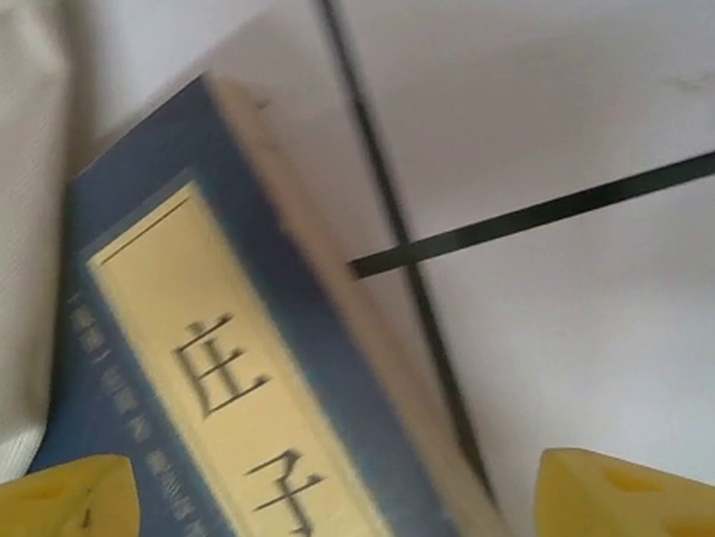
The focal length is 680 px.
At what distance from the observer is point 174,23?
138 millimetres

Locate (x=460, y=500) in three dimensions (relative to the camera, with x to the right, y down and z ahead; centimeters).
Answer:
(1.8, 4.2, 12.5)

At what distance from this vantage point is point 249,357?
0.13m

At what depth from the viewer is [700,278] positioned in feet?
0.40

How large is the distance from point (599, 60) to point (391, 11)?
0.127 ft

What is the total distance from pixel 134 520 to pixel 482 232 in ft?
0.25

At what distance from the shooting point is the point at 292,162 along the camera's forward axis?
13.6 centimetres

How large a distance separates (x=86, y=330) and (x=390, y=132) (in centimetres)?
7.3

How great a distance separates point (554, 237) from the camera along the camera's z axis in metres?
0.13

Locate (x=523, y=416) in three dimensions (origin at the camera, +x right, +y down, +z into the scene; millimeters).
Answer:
(32, 28, 133)

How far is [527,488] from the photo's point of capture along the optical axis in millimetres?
135

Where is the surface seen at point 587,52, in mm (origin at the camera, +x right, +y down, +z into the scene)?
(41, -38, 121)

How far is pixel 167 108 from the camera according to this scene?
12.4 centimetres

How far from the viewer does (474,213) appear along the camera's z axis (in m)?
0.13

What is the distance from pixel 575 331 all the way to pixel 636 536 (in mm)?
63

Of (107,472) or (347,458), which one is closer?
(107,472)

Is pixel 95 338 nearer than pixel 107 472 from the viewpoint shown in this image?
No

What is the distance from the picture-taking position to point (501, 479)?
136 millimetres

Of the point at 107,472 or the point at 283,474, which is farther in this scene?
the point at 283,474

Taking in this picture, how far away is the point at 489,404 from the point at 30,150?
0.11 metres

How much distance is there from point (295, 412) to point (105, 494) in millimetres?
48
